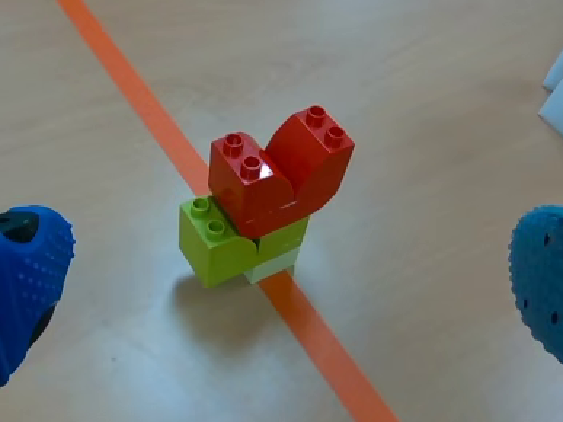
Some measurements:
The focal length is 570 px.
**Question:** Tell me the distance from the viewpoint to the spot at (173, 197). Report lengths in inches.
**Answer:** approximately 14.4 in

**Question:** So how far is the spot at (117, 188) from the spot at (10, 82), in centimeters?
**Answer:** approximately 13.1 cm

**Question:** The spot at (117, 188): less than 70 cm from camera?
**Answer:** yes

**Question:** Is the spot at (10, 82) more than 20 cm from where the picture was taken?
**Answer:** yes

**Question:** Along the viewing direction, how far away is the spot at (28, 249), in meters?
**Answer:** approximately 0.095 m

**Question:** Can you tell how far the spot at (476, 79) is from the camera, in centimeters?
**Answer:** approximately 50.1 cm

